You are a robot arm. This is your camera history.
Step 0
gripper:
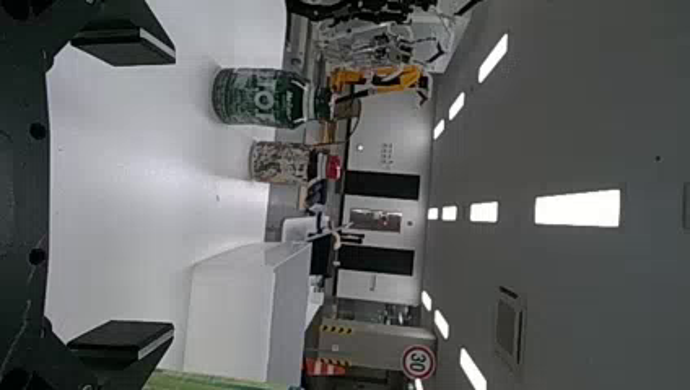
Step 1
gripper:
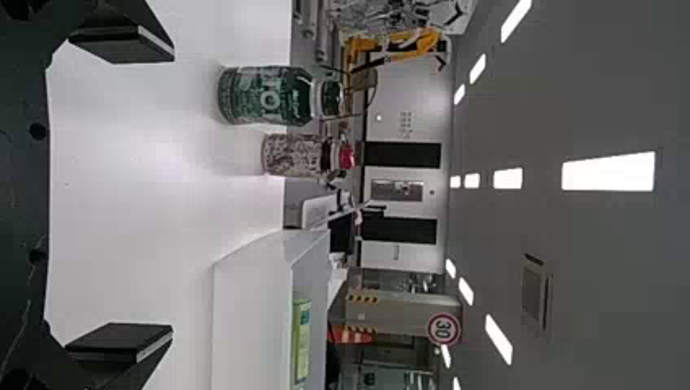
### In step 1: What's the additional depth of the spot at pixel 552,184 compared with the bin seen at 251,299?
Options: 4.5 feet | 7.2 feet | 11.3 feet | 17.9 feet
11.3 feet

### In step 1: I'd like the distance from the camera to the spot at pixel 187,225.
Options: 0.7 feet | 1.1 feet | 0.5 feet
1.1 feet

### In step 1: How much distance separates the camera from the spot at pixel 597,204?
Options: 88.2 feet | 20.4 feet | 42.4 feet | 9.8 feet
9.8 feet

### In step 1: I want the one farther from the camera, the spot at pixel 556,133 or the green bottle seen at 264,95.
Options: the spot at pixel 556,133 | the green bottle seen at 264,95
the spot at pixel 556,133

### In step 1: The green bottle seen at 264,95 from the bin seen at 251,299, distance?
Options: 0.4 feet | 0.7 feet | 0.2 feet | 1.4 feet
0.7 feet

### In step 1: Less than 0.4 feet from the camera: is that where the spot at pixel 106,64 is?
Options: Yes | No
No

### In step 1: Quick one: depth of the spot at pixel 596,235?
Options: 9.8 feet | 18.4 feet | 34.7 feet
9.8 feet

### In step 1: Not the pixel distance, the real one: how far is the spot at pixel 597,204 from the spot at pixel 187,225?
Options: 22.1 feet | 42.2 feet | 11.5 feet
11.5 feet

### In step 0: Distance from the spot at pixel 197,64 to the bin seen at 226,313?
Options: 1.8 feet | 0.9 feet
0.9 feet

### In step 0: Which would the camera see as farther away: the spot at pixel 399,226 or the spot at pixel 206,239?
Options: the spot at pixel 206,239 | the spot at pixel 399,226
the spot at pixel 399,226

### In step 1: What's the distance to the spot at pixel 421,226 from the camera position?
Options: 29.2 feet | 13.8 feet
29.2 feet

